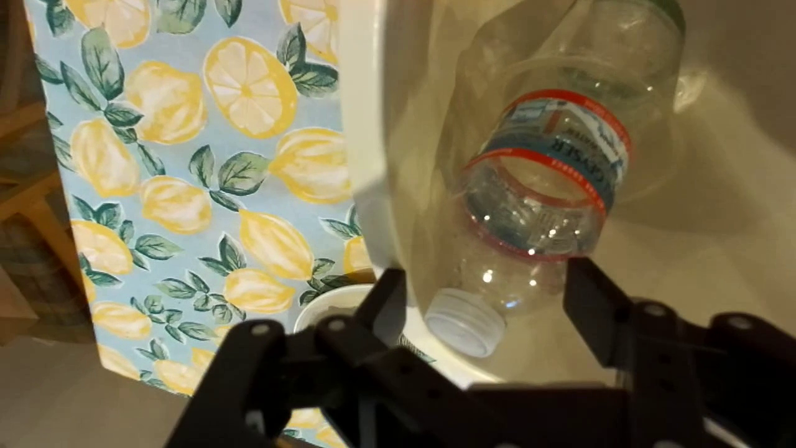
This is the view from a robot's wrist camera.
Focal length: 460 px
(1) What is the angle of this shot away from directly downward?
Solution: 36°
